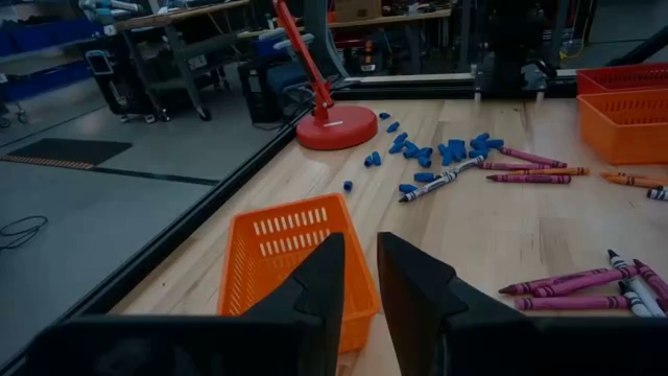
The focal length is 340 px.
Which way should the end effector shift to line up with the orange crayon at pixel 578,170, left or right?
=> It's right for the orange crayon at pixel 578,170.
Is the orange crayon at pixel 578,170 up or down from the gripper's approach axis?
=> Shift down.
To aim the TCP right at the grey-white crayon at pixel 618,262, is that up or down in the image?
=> The answer is down.
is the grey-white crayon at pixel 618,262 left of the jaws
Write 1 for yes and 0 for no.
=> 0
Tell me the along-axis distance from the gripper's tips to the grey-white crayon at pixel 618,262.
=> That'd be 15.0 cm.
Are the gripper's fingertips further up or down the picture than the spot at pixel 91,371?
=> In the picture, the gripper's fingertips appear further up.
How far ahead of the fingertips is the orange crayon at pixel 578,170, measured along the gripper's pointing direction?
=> Something like 29.3 cm.
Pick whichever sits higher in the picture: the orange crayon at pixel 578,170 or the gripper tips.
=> The orange crayon at pixel 578,170 is higher in the picture.
